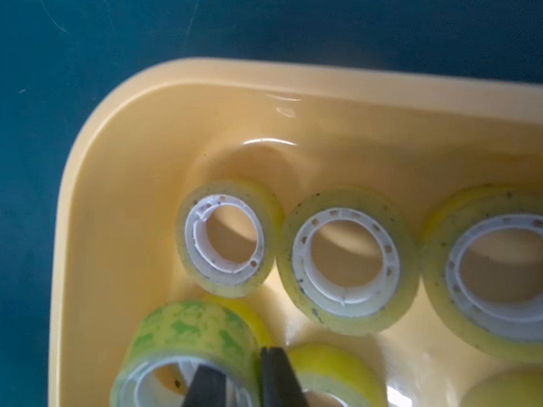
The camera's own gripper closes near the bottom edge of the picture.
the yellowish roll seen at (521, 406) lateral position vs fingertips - right by 3.6 inches
